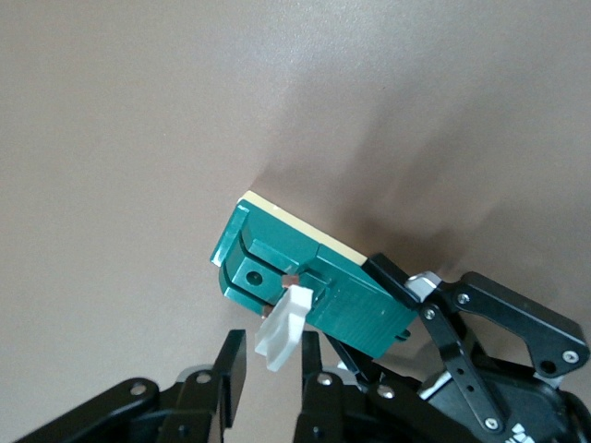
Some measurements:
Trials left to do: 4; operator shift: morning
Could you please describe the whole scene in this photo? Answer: A teal block-shaped device with a white lever and a cream-coloured edge is held by a black mechanical gripper against a plain, greyish-beige surface. Two black gripper fingers are at the bottom of the view, and soft shadows fall on the surface to the right.
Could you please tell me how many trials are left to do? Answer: There are 4 trials left to do.
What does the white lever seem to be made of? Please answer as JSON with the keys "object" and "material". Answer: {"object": "white lever", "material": "plastic"}
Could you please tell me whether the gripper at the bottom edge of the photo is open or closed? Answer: The gripper at the bottom edge is open.
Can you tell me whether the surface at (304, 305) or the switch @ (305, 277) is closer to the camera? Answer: the surface at (304, 305)
